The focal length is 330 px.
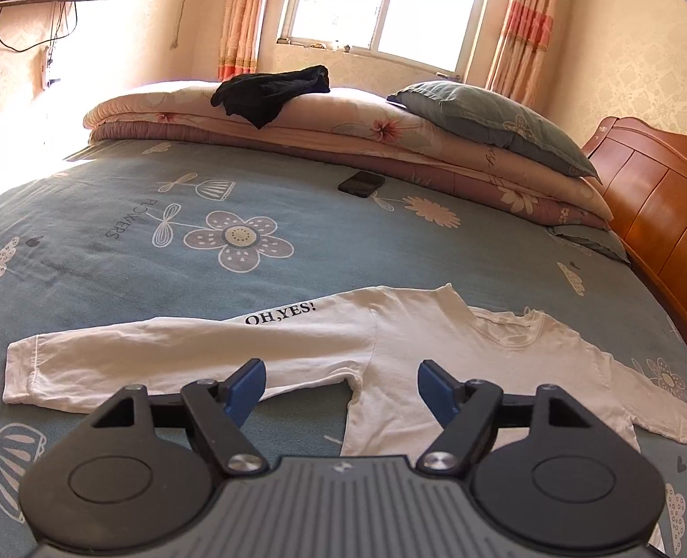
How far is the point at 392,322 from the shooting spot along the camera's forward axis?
426mm

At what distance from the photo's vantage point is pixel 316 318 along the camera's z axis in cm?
40.2

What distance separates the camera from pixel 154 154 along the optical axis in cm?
75.3

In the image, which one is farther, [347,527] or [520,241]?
[520,241]

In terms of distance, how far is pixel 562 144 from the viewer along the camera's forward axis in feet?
2.798

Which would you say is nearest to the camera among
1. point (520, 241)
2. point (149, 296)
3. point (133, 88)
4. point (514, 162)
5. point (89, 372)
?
point (89, 372)

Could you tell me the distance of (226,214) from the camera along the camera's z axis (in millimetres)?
561

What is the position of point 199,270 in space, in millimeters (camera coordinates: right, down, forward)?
(-200, -13, 429)

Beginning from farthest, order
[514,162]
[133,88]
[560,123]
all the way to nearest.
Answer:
[560,123] → [133,88] → [514,162]

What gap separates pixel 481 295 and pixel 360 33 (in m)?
2.368

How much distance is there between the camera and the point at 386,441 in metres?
0.285

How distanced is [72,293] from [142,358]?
173 mm

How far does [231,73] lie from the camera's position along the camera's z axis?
196.8 centimetres

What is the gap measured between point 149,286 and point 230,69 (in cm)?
226.5

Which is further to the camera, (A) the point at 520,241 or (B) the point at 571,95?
(B) the point at 571,95

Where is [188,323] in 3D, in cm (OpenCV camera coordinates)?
(-16.5, 4.7, 32.3)

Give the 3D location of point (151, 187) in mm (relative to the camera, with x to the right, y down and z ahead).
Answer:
(-402, -193, 591)

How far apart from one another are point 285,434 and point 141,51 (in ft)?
7.414

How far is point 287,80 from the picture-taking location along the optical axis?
2.735 ft

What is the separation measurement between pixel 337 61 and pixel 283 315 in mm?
2320

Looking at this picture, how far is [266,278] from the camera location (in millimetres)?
447

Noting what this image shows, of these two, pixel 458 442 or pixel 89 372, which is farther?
pixel 89 372

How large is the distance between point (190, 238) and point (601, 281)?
3.326 feet
